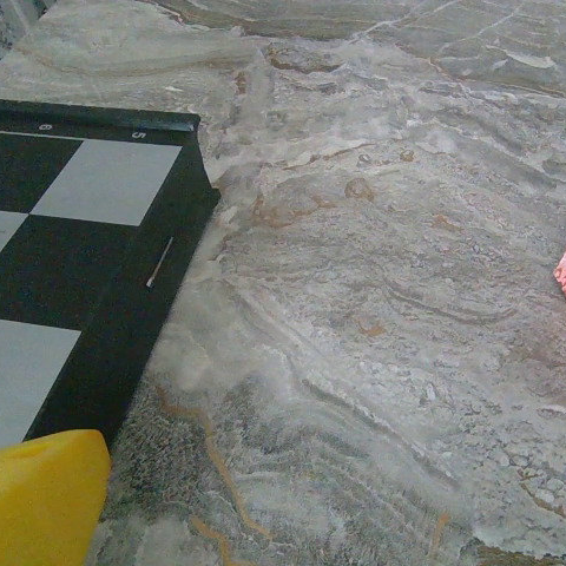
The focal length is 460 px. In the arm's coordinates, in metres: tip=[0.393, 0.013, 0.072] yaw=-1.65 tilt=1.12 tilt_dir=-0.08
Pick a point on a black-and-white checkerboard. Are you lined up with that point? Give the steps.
Black-and-white checkerboard: at (48, 209)
Where the gripper would land if lowered vertically: (339, 518)
Offset right in the image: about -0.098 m
Offset up in the image: about 0.086 m
Image right, in the arm's axes = (cos(yaw), sin(yaw)) = (cos(-1.65), sin(-1.65)) = (-0.079, -0.997)
Image up, in the arm's axes = (-sin(yaw), cos(yaw)) = (0.997, -0.079)
Move = offset right * image right + offset up * image up = -0.098 * (-0.079, -0.997) + 0.086 * (0.997, -0.079) = (0.093, 0.091) m
Goal = tip + move = (0.393, 0.013) + (0.093, 0.091) = (0.486, 0.104) m
Distance to move = sqrt(0.093^2 + 0.091^2) = 0.130 m
Lined up (within 0.02 m)? 0.130 >= 0.02, so no
